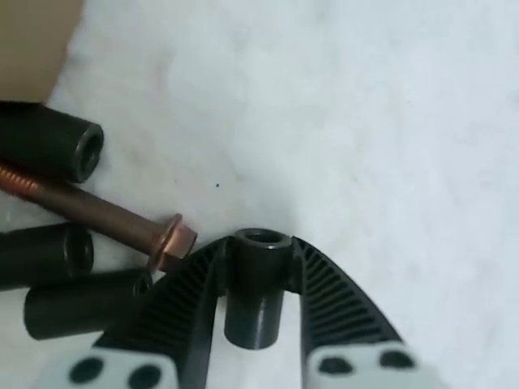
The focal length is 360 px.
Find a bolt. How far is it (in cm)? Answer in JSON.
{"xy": [89, 208], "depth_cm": 10.6}
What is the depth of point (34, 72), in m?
0.092
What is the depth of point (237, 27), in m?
0.109
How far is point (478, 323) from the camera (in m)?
0.136
